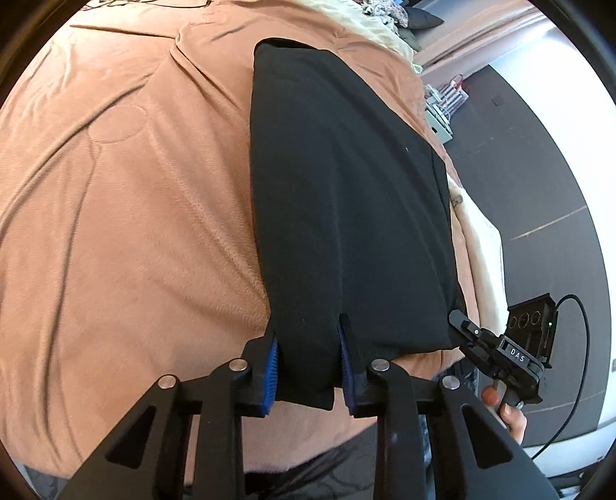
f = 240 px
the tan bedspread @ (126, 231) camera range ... 0.108 metres.
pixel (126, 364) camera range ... 0.088 metres.
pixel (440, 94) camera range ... 1.214 metres.
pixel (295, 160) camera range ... 0.141 metres.
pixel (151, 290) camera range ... 0.109 metres.
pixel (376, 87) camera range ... 0.530 metres.
